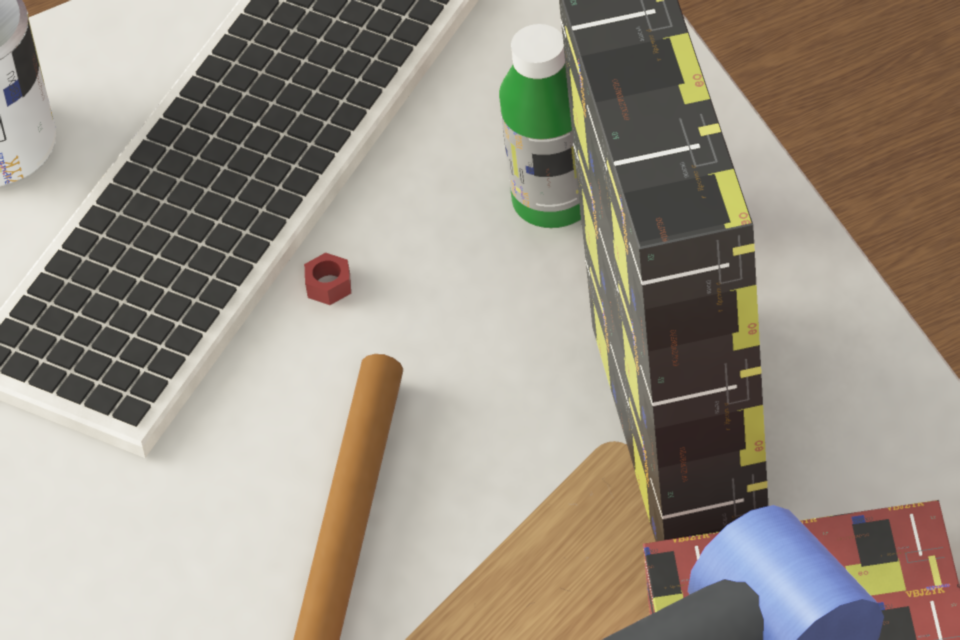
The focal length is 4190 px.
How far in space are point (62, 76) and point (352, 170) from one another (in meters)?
0.204

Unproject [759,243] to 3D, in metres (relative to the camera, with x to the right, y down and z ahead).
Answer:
(0.162, -0.044, 2.434)

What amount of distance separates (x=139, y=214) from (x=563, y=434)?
0.980 feet

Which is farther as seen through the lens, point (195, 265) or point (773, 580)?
point (195, 265)

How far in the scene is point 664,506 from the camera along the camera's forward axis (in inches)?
87.79

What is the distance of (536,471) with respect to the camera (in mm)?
2342

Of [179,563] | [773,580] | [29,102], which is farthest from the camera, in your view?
[29,102]

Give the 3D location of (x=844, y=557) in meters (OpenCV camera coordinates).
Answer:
(0.191, 0.125, 2.201)

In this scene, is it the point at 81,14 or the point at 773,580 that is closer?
the point at 773,580

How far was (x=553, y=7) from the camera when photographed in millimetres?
2569

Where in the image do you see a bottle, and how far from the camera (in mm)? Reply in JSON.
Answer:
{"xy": [539, 130], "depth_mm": 2390}

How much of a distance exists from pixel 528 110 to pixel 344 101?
0.171 m

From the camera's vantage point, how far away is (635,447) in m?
2.301

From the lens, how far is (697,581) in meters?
1.811

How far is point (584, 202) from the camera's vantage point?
2291 millimetres

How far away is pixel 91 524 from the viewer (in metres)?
2.345

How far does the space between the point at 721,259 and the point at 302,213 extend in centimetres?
43.7

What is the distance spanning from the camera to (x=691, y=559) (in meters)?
2.208
